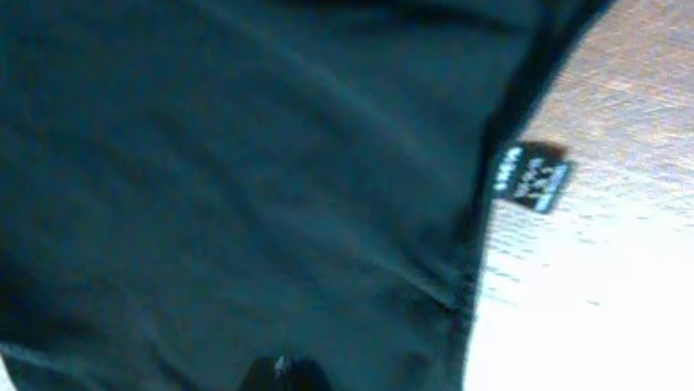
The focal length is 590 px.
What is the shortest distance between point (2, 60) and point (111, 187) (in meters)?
0.064

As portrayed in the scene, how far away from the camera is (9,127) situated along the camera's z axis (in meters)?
0.219

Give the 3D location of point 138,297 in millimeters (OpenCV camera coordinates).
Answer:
(-87, 42, 236)

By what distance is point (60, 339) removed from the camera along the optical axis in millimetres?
245

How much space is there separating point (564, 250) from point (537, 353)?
0.042 metres

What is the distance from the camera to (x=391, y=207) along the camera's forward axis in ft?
0.697

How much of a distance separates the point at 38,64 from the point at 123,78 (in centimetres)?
3.5

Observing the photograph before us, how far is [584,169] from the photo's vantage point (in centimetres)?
20.2

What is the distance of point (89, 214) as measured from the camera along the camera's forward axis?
227 millimetres

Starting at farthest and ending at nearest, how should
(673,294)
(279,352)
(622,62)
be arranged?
(279,352) → (673,294) → (622,62)

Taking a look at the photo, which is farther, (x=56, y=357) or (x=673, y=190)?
(x=56, y=357)

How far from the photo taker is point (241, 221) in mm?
221

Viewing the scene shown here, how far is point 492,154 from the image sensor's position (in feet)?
0.666

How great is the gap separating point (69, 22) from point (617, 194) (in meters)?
0.200

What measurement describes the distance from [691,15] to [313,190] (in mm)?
130

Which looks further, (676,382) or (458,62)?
(676,382)

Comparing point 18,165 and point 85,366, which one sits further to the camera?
point 85,366

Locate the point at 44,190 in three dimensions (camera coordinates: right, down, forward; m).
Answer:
(-0.123, -0.002, 0.226)

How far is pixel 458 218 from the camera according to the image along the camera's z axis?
8.31 inches

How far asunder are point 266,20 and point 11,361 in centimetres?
19.2

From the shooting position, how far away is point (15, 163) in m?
0.224

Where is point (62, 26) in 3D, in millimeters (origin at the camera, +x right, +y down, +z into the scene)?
(-105, -62, 204)

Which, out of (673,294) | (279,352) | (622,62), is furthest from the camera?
(279,352)
